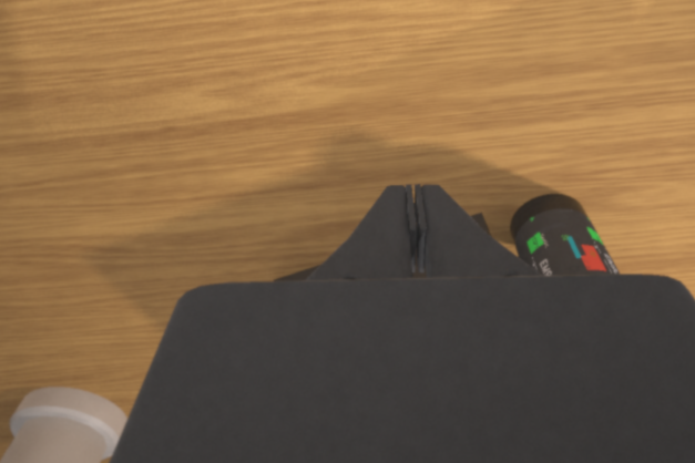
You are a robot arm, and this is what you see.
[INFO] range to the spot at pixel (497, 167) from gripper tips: 137 mm
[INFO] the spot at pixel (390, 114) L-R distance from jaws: left: 3 mm
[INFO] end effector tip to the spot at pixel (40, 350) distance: 377 mm
